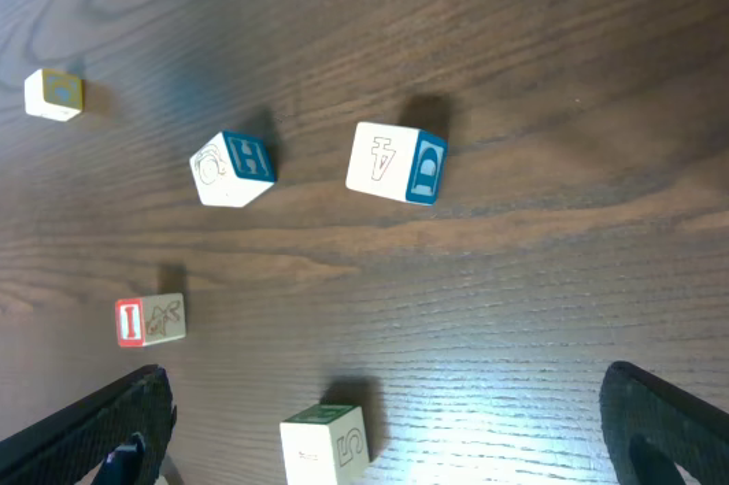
(1) Is a gripper opening of 12 millimeters wide enough to fit around the block at (398, 155)?
Solution: no
(2) Determine if the block at (398, 155) sits right or left of the cube at (233, 169) in the picture.
Solution: right
(3) If the gripper fingers can only open to 100 millimeters, is the cube at (233, 169) too wide to fit between them?
Solution: no
